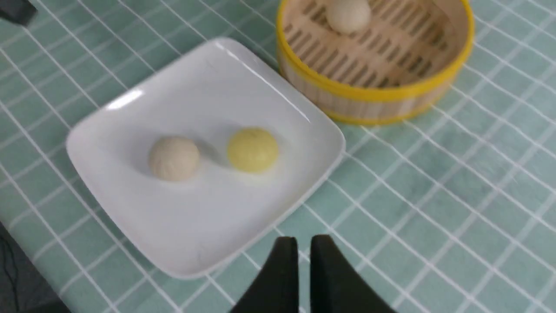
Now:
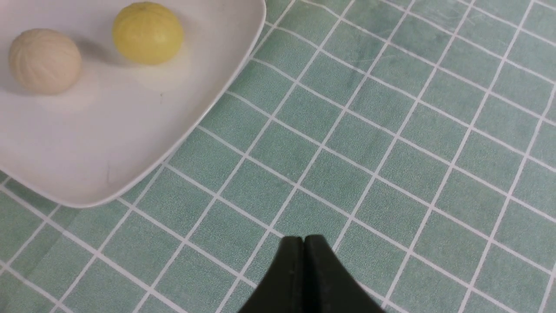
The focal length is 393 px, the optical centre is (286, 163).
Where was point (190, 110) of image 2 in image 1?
[269, 212]
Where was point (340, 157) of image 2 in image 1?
[380, 275]
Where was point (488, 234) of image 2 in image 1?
out of view
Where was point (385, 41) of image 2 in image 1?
[436, 184]
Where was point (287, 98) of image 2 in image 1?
[346, 216]
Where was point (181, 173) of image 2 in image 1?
[253, 261]
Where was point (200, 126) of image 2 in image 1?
[275, 227]
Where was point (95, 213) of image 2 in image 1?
[186, 280]
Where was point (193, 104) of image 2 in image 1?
[272, 207]
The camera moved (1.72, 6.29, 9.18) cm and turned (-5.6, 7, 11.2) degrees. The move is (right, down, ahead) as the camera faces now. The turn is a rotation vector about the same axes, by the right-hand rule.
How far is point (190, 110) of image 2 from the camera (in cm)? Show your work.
Same point in image 1: (269, 212)
Lens distortion: small
Corrected for the turn = (269, 212) rotated by (5.6, -7, -11.2) degrees = (227, 181)
Disparity in y = 181 - 110 = 71 px
Pixels from centre = 181 - 163 = 18 px
Depth = (focal length · move down - pixels from centre · move ahead) / disparity = (393 · 6.29 - 18 · 9.18) / 71 = (2471.97 - 165.24) / 71 = 2306.73 / 71 = 32.5 cm
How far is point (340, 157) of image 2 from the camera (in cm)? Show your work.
Same point in image 1: (380, 275)
Lens distortion: small
Corrected for the turn = (380, 275) rotated by (5.6, -7, -11.2) degrees = (345, 218)
Disparity in y = 218 - 157 = 61 px
Pixels from centre = 218 - 163 = 55 px
Depth = (focal length · move down - pixels from centre · move ahead) / disparity = (393 · 6.29 - 55 · 9.18) / 61 = (2471.97 - 504.9) / 61 = 1967.07 / 61 = 32.2 cm
